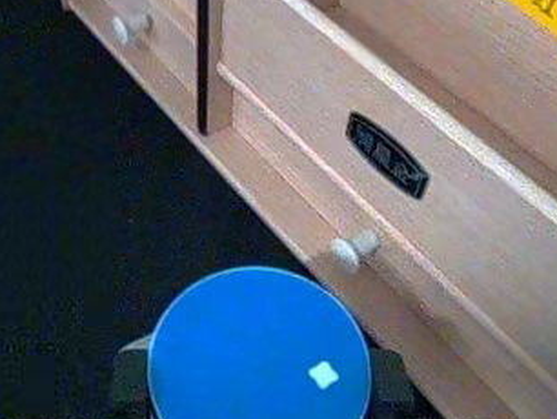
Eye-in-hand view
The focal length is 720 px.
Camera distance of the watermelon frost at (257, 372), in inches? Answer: 6.3 inches
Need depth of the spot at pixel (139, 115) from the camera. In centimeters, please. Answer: 29.5 centimeters
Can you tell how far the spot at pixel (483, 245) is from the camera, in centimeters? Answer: 18.9 centimeters
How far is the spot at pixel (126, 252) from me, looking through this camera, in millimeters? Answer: 255 millimeters
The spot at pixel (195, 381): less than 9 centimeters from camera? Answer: nope
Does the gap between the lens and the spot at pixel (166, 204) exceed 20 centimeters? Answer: yep
